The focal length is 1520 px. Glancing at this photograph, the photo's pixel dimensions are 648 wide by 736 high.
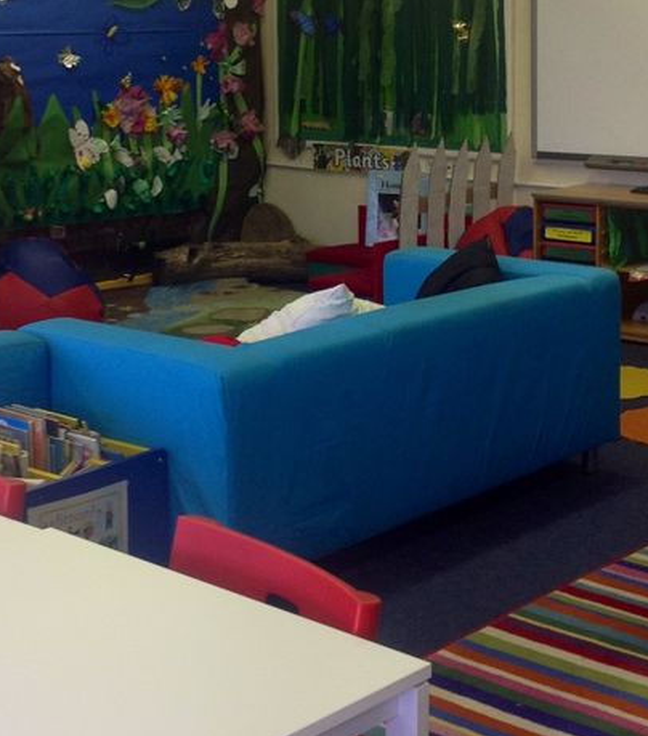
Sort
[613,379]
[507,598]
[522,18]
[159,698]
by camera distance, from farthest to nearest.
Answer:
1. [522,18]
2. [613,379]
3. [507,598]
4. [159,698]

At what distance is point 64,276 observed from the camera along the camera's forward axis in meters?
6.94

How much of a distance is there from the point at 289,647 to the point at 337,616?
189 millimetres

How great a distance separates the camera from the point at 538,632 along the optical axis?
3955 mm

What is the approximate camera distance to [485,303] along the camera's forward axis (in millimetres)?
4593

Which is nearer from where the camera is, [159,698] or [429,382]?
[159,698]

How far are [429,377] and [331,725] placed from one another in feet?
8.81

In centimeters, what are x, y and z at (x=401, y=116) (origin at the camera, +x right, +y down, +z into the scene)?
(43, -140, 840)

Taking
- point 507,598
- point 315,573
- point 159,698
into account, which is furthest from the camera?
point 507,598

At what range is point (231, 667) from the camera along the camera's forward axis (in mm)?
1868

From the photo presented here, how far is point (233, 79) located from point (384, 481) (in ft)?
15.9

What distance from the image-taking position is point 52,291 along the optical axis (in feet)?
22.6

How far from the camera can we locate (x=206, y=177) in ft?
28.4

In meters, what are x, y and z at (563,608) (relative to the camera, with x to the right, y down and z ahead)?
(0.64, 0.65, 4.12)

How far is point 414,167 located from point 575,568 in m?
3.50

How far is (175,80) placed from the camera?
8.33 metres

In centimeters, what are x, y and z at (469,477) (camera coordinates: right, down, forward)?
(44, 33, 463)

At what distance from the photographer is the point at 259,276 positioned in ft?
27.5

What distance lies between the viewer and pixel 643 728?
3435 mm

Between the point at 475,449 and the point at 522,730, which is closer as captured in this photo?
the point at 522,730

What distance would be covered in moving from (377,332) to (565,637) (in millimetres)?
964

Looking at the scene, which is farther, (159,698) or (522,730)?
(522,730)

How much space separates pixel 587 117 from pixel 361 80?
143 centimetres
